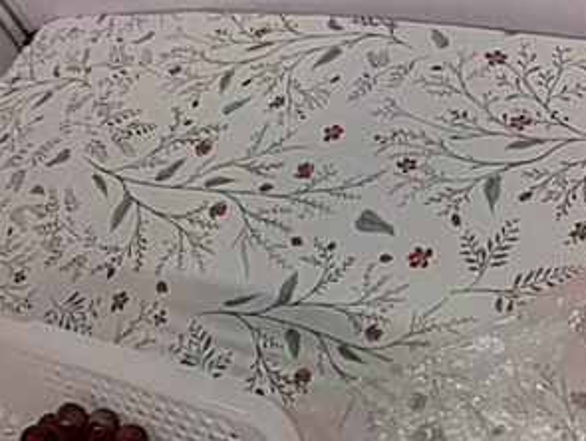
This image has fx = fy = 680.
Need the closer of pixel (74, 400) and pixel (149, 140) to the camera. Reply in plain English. Out of pixel (74, 400) and pixel (149, 140), closest to the camera is pixel (74, 400).
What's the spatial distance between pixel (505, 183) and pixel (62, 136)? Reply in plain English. From pixel (505, 183) to pixel (62, 136) it is 17.7 inches.
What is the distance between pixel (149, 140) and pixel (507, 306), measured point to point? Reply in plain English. The direct distance between pixel (149, 140) and pixel (507, 306) works out to 14.3 inches.
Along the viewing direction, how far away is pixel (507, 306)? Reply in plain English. Pixel (507, 306) is at a depth of 15.7 inches.
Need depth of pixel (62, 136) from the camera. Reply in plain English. Pixel (62, 136) lies at roughly 26.6 inches from the camera.
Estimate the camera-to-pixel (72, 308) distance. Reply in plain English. Looking through the camera, pixel (72, 308) is about 20.9 inches away.
